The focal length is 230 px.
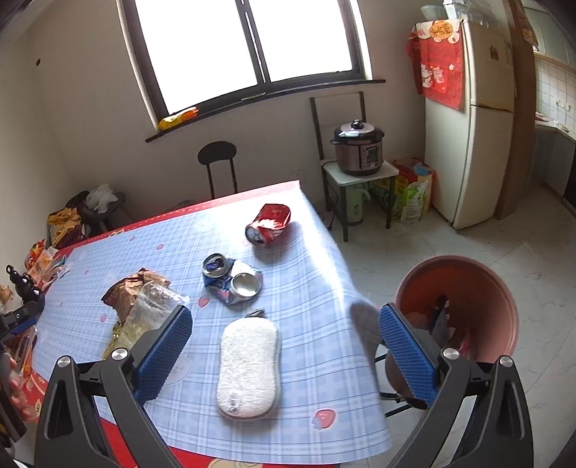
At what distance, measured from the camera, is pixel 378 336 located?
31.8 cm

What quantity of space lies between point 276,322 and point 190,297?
18.6 cm

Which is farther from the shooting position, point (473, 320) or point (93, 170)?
point (93, 170)

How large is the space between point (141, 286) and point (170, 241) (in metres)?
0.202

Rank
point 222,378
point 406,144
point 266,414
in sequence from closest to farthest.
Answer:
point 266,414
point 222,378
point 406,144

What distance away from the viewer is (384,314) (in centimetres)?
10.6

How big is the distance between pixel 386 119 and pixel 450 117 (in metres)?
0.478

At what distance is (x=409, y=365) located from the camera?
75 millimetres

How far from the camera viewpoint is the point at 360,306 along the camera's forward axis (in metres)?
0.296

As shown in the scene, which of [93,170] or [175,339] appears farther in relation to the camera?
[93,170]

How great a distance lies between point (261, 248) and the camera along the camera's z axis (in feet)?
1.543

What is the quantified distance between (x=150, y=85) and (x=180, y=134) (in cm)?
43.1

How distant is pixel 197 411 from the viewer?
0.234 meters

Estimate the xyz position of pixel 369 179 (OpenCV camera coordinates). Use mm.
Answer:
(450, -303, 1195)

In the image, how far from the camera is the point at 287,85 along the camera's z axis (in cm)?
127.8

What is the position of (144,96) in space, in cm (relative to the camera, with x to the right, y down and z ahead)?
(-87.4, -85.8, 103.8)

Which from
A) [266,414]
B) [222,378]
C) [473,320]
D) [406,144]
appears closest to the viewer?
[266,414]

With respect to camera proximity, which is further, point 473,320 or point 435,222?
point 435,222

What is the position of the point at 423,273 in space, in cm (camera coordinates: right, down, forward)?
(25.7, 7.3, 38.1)

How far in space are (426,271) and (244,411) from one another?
0.385m

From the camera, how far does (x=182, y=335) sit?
0.320ft

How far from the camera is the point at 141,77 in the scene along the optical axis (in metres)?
0.981

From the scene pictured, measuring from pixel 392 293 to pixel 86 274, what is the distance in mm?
1360
